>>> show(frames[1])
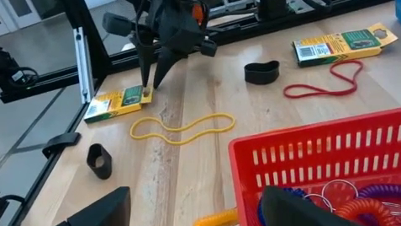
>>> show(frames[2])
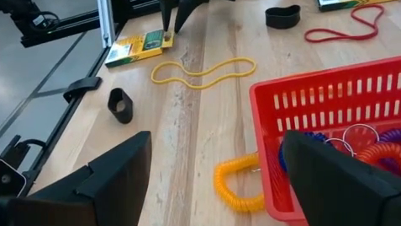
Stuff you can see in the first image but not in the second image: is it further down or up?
up
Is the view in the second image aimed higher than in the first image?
no
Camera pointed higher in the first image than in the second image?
yes
